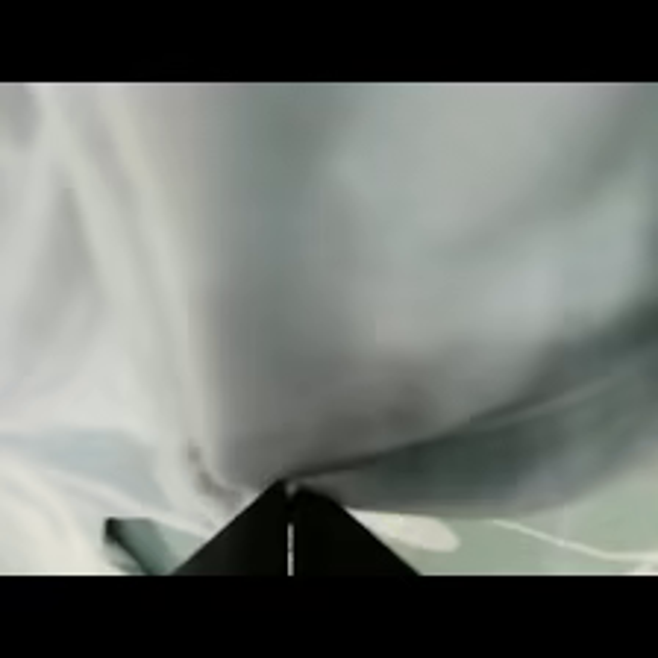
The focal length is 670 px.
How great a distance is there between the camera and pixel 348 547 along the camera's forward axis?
5.65 inches

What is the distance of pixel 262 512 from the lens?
0.165 meters

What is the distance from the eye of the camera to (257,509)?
16.7cm

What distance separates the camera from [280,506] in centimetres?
17.0

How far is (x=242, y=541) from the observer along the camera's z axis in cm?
14.7

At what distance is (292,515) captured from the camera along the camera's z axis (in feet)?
0.565

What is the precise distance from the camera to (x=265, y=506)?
6.64 inches
